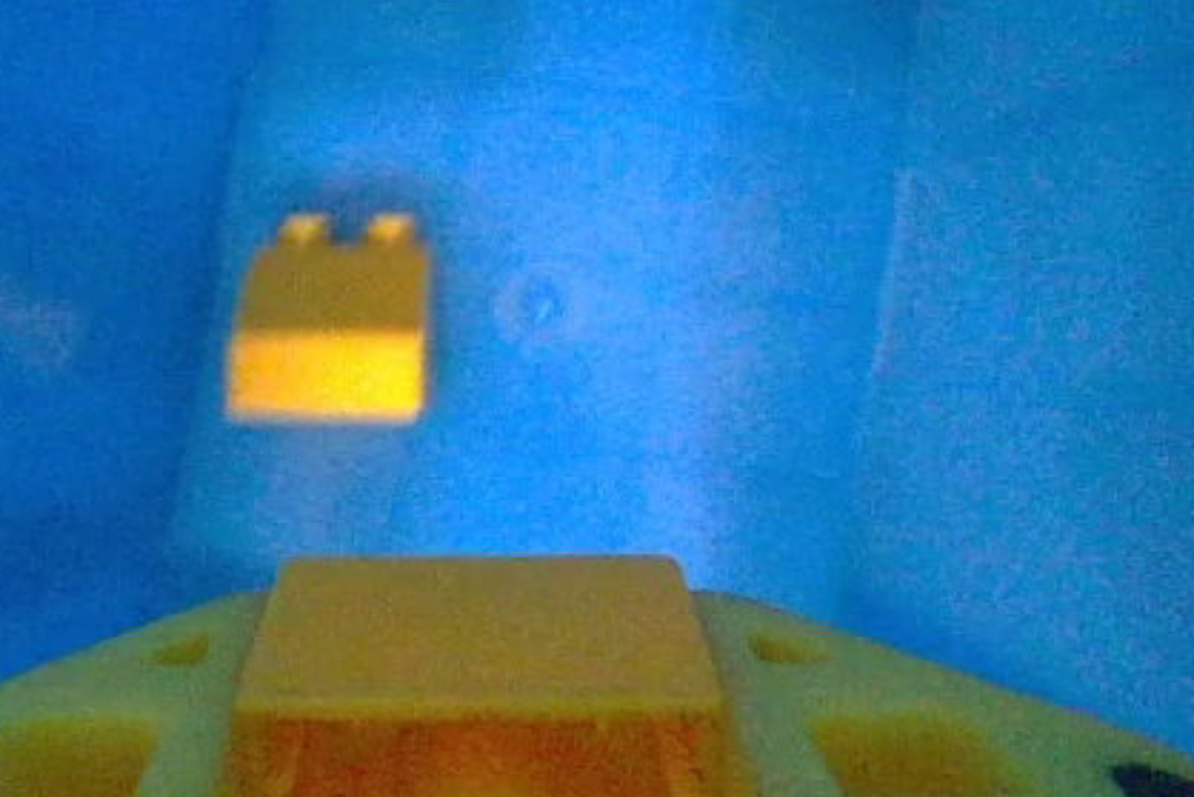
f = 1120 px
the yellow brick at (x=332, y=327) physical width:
3.2 centimetres
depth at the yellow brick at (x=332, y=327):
18.5 centimetres
